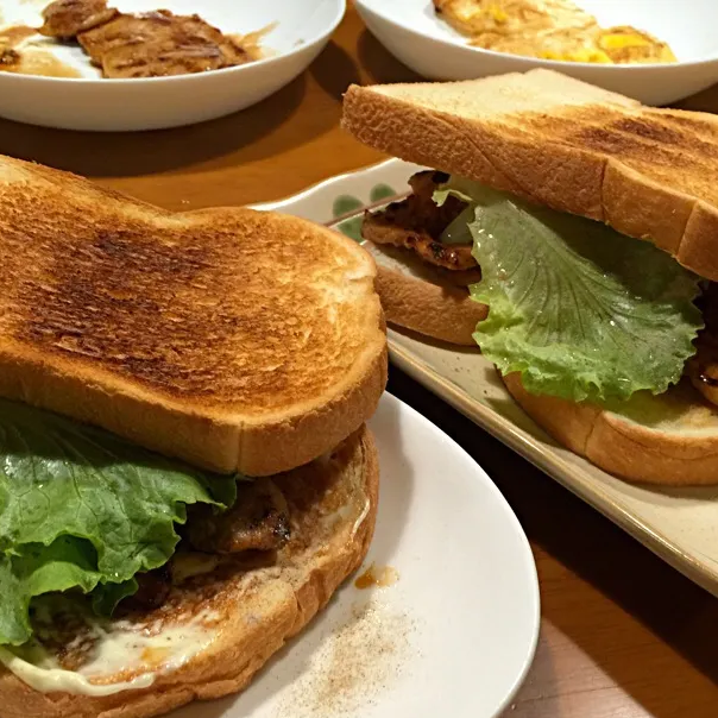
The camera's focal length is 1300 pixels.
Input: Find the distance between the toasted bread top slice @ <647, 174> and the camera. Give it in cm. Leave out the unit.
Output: 31.0
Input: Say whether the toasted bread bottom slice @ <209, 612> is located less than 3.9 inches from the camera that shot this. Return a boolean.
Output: False
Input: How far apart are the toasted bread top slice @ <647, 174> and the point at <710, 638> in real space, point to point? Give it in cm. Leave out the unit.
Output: 11.2
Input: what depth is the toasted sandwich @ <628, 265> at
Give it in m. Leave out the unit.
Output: 0.315
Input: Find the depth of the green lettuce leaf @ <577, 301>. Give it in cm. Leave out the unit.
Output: 31.0
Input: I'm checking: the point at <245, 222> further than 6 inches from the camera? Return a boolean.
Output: True
